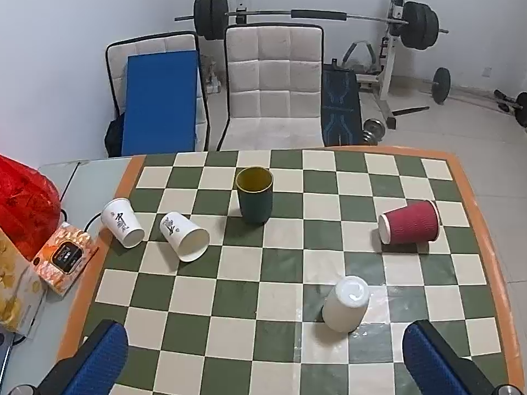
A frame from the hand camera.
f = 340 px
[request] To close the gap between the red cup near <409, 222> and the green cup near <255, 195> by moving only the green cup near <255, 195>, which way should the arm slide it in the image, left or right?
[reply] Right
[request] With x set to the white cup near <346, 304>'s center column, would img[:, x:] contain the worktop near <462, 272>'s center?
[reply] Yes
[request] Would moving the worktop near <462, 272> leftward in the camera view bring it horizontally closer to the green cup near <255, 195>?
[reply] Yes
